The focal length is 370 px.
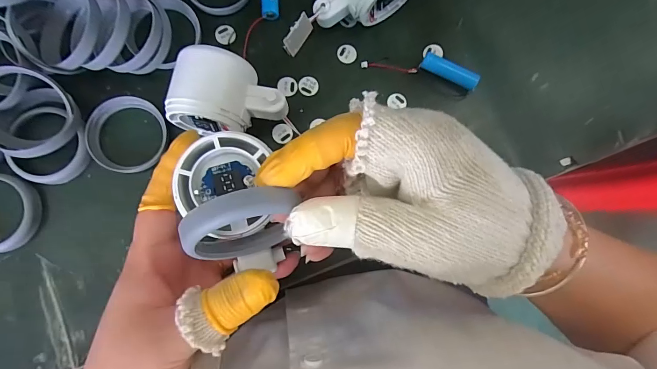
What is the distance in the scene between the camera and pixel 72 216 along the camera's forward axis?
0.285 meters

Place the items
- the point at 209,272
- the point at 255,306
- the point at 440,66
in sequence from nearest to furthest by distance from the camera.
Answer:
the point at 255,306
the point at 209,272
the point at 440,66

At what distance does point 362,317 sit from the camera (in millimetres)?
257

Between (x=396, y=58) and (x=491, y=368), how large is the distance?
0.250 meters

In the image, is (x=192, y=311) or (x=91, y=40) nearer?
(x=192, y=311)

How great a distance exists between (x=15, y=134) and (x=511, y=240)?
0.342m

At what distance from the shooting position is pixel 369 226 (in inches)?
6.29

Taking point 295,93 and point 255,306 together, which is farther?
point 295,93

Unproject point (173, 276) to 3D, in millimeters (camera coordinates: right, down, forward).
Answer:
(-89, 52, 209)

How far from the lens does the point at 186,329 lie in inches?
6.78

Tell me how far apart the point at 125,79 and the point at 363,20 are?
7.87 inches

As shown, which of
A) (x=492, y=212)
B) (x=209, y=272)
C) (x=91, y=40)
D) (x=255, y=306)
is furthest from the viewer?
(x=91, y=40)

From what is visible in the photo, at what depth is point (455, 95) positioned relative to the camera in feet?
1.066

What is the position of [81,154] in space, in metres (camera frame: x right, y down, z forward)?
(-0.188, -0.023, 0.280)

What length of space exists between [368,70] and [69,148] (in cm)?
24.6

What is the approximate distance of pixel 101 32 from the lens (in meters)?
0.268

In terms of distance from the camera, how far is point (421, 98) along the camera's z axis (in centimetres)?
32.4

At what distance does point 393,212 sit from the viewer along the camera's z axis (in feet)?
0.529

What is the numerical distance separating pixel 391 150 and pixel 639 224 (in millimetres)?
1801

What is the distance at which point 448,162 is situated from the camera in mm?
157

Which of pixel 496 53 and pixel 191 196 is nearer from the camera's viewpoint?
pixel 191 196

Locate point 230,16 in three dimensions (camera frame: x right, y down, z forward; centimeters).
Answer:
(-8.4, -14.5, 31.6)
